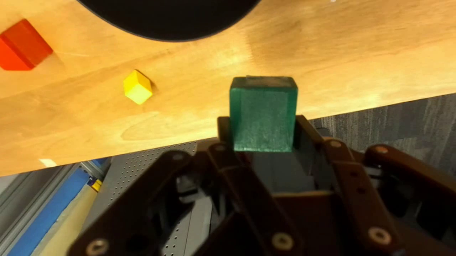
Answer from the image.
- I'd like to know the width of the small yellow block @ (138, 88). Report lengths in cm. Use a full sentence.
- The estimated width of the small yellow block @ (138, 88) is 3.6 centimetres.
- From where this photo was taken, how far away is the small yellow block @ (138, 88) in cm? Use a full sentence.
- The depth at the small yellow block @ (138, 88) is 30.0 centimetres.
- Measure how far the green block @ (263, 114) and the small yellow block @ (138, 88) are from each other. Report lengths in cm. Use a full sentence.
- Measured point to point, the green block @ (263, 114) and the small yellow block @ (138, 88) are 20.3 centimetres apart.
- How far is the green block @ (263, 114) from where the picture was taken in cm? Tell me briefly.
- The green block @ (263, 114) sits 14.4 centimetres from the camera.
